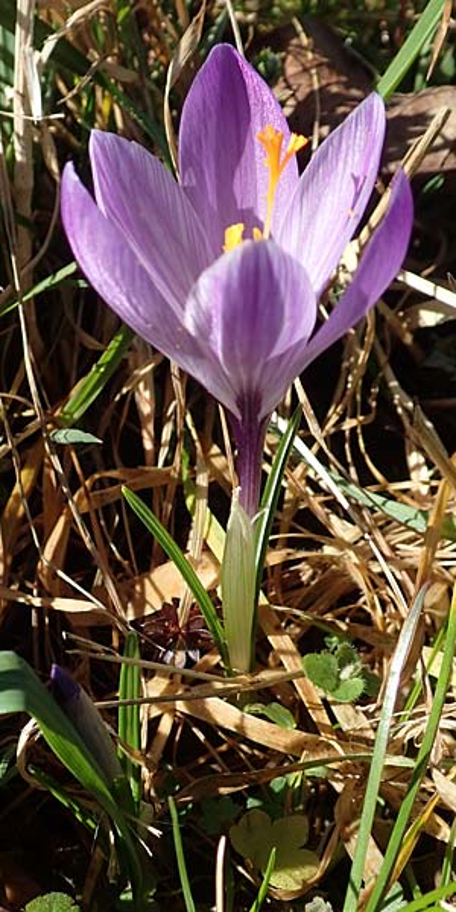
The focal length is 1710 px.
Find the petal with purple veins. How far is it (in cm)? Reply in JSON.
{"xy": [133, 289], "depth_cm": 26.3}
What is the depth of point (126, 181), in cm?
27.9
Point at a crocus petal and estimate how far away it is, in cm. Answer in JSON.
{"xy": [230, 146], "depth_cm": 29.7}
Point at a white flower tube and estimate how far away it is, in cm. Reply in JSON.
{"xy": [239, 585], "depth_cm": 29.7}
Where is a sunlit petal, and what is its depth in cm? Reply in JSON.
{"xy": [335, 192], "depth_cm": 28.9}
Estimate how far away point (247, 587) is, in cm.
29.7
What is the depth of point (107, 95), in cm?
38.1
